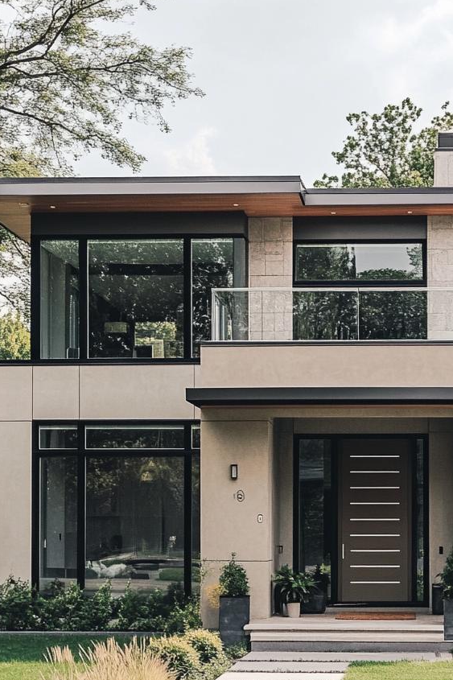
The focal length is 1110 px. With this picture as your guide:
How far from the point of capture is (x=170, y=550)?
16.5m

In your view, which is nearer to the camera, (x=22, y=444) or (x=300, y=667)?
(x=300, y=667)

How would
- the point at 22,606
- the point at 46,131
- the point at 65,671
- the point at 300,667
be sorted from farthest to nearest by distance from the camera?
the point at 46,131 → the point at 22,606 → the point at 300,667 → the point at 65,671

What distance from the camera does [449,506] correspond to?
1635 cm

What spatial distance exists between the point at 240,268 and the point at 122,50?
10.7 metres

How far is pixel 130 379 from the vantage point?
17071 mm

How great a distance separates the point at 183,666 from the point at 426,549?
19.4 feet

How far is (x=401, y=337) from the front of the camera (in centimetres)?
1552

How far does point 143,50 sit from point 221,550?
14.8 m

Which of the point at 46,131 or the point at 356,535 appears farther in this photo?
the point at 46,131

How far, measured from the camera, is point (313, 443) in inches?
665

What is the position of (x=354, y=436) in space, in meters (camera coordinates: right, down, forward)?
(1.95, 1.47, 16.83)

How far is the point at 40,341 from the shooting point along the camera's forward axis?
17.5 m

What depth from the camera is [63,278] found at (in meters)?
17.7

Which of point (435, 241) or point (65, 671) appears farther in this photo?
point (435, 241)

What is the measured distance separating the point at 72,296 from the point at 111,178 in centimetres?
225

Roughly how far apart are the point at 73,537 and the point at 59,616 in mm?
1182

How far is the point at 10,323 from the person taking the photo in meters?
51.3

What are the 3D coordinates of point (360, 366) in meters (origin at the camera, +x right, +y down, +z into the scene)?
(1.82, 0.36, 14.94)

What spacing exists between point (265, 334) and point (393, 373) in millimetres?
1998

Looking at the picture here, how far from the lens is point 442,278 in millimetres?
17179

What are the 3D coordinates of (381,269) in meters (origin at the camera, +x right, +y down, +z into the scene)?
(2.44, -1.10, 17.39)

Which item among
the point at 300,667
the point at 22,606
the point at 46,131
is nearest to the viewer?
the point at 300,667
